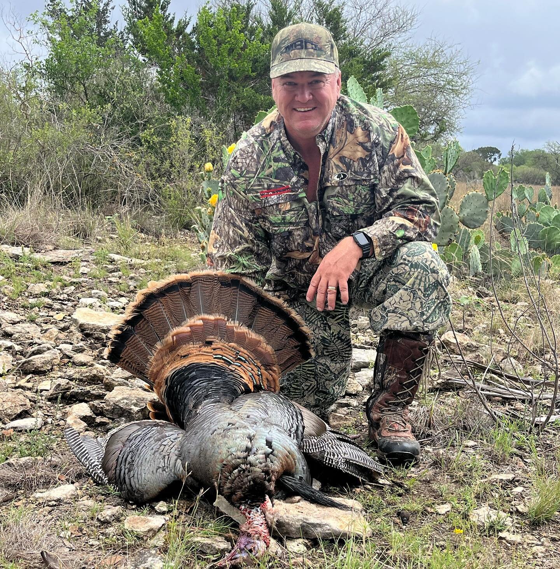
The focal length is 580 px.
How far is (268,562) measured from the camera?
2.12m

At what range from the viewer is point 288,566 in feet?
6.98

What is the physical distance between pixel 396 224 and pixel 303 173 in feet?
2.20

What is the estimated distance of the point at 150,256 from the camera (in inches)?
272

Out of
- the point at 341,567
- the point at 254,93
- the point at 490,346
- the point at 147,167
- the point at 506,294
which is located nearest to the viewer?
the point at 341,567

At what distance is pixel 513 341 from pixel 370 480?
248 centimetres

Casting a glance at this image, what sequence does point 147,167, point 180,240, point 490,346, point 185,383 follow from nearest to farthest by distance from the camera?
point 185,383 < point 490,346 < point 180,240 < point 147,167

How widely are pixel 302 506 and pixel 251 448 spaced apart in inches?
15.0

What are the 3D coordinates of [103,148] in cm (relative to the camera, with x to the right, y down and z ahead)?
(-277, -212, 909)

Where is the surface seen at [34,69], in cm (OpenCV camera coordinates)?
(-426, -372, 1004)

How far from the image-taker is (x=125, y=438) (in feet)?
8.93

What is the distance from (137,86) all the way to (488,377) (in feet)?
30.6

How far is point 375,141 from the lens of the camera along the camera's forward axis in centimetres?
336

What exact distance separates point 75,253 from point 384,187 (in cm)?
443

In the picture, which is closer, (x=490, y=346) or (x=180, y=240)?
(x=490, y=346)

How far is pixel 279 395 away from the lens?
2814 mm

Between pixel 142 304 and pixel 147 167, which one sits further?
pixel 147 167

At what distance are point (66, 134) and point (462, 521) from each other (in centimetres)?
808

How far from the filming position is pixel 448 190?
589 cm

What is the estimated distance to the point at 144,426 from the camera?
2773 mm

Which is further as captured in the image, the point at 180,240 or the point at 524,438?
the point at 180,240

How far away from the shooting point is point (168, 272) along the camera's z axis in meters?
6.30

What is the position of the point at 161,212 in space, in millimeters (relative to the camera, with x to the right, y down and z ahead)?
(-1880, -1136, 9172)
